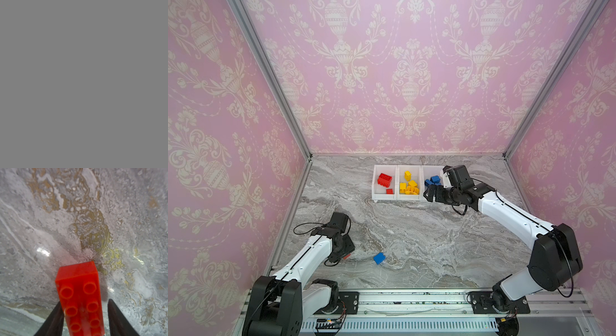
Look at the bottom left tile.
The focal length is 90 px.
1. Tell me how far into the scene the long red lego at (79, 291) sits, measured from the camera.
7.0 cm or so.
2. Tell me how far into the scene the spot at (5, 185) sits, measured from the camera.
6.4 cm or so.
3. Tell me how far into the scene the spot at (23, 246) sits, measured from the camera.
7.8 cm or so.
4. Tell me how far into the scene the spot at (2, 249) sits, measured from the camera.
7.8 cm or so.
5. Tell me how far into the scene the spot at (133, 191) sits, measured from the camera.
7.1 cm or so.
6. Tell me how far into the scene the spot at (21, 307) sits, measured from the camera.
9.6 cm or so.
